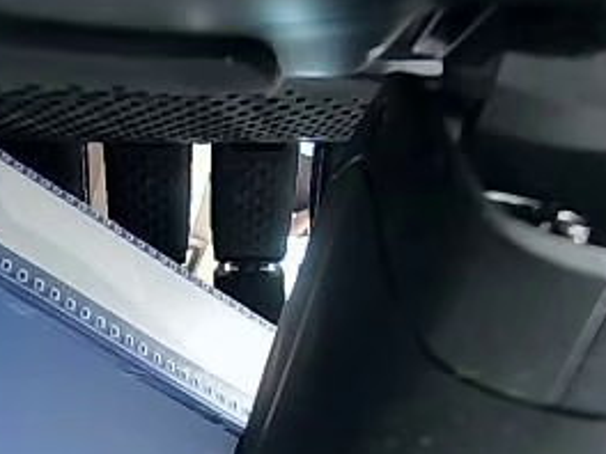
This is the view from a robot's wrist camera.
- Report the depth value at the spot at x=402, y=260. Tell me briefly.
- Roughly 60 millimetres from the viewpoint.
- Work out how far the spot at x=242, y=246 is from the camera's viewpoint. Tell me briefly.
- The depth is 141 millimetres.
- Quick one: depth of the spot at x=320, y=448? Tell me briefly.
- Looks like 69 millimetres.
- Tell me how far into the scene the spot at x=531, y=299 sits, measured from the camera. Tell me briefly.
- About 57 millimetres from the camera.
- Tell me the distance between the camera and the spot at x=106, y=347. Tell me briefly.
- It's about 93 millimetres away.
